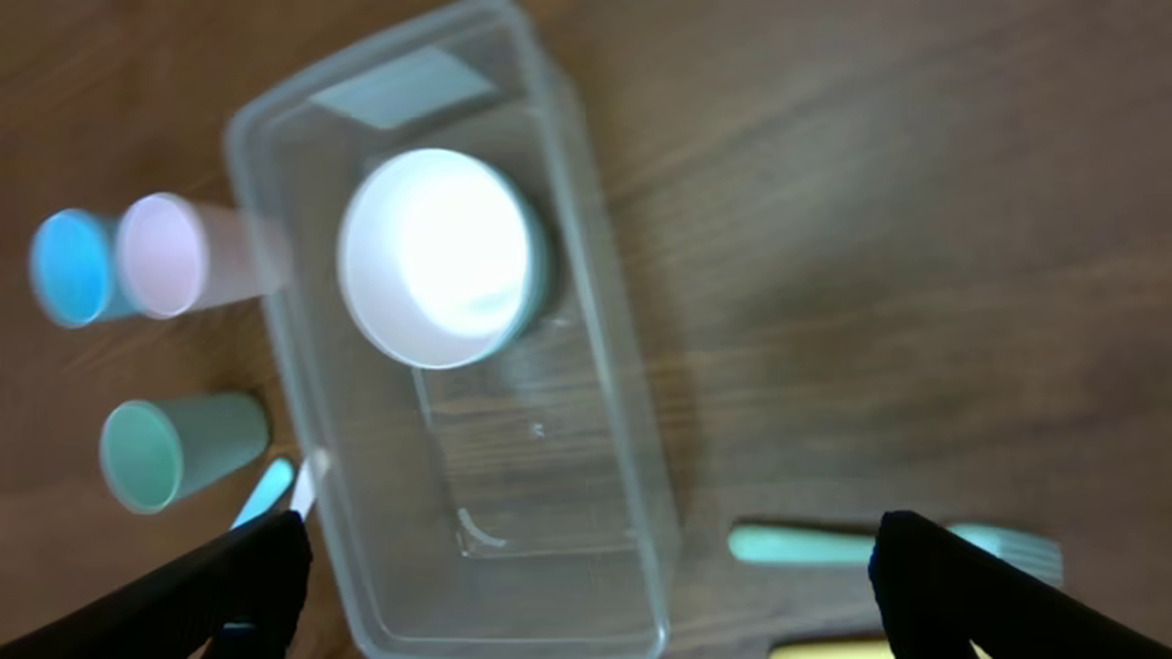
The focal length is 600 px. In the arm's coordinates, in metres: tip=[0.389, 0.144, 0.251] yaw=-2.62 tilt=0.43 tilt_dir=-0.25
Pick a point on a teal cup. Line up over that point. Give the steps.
Teal cup: pixel (176, 442)
Where the gripper would land: (725, 330)
Error right in the image ≈ -0.346 m
Error up in the image ≈ -0.084 m
Image right, in the arm's axes = (cos(yaw), sin(yaw)) = (cos(-2.62), sin(-2.62)) = (-0.867, -0.498)
Image up, in the arm's axes = (-sin(yaw), cos(yaw)) = (0.498, -0.867)
Move = error right * image right + error up * image up = -0.346 * (-0.867, -0.498) + (-0.084) * (0.498, -0.867) = (0.258, 0.245) m
Goal = tip + move = (0.389, 0.144) + (0.258, 0.245) = (0.647, 0.389) m
Length of the move = sqrt(0.258^2 + 0.245^2) = 0.356 m
Already lined up (within 0.02 m)? 0.356 >= 0.02, so no
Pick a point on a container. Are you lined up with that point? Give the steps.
Container: pixel (499, 513)
Where the gripper would land: (725, 330)
Error right in the image ≈ -0.147 m
Error up in the image ≈ -0.136 m
Image right, in the arm's axes = (cos(yaw), sin(yaw)) = (cos(-2.62), sin(-2.62)) = (-0.867, -0.498)
Image up, in the arm's axes = (-sin(yaw), cos(yaw)) = (0.498, -0.867)
Move = error right * image right + error up * image up = -0.147 * (-0.867, -0.498) + (-0.136) * (0.498, -0.867) = (0.060, 0.191) m
Goal = tip + move = (0.389, 0.144) + (0.060, 0.191) = (0.449, 0.335) m
Length of the move = sqrt(0.060^2 + 0.191^2) = 0.200 m
Lined up (within 0.02 m)? 0.200 >= 0.02, so no
